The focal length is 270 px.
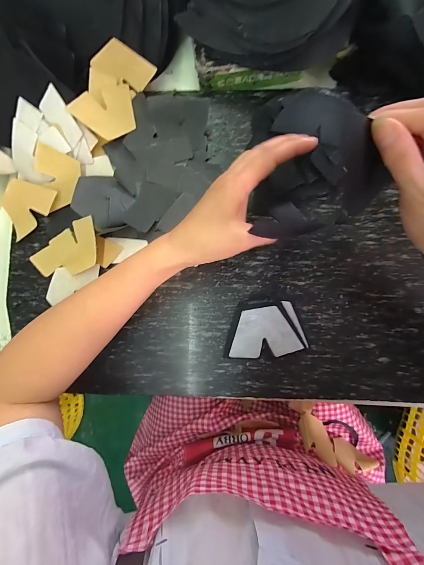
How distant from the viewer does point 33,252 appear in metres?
0.35

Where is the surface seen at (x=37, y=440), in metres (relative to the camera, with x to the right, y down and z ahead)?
(-0.136, 0.123, 0.209)

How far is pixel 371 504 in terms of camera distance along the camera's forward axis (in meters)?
0.25

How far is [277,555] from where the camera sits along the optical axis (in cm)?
19.3

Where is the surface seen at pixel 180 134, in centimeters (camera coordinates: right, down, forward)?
(-4.1, -19.0, 34.1)

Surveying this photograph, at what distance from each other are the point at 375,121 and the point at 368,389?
280 mm

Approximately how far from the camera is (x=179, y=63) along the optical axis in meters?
0.38

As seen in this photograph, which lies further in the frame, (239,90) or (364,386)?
(239,90)

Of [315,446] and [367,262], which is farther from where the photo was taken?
[315,446]

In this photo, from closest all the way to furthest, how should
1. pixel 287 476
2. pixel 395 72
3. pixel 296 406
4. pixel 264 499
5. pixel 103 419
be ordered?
pixel 264 499 → pixel 287 476 → pixel 395 72 → pixel 296 406 → pixel 103 419

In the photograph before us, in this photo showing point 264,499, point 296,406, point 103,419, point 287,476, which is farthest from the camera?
point 103,419

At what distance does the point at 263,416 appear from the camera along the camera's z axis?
0.42 metres

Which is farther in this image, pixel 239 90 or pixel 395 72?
pixel 239 90

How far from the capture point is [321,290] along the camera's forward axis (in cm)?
32.6

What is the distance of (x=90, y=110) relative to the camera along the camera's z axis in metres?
0.33

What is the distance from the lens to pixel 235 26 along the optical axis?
302 millimetres

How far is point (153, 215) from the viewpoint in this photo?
13.09 inches

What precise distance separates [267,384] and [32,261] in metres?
0.34

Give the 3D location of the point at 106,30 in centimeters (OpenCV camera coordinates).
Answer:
(-12.4, -29.5, 31.3)

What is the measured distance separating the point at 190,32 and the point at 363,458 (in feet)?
2.10

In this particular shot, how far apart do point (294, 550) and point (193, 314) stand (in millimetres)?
224

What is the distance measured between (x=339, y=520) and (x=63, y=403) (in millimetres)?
1000

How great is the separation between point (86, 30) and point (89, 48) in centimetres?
1.6
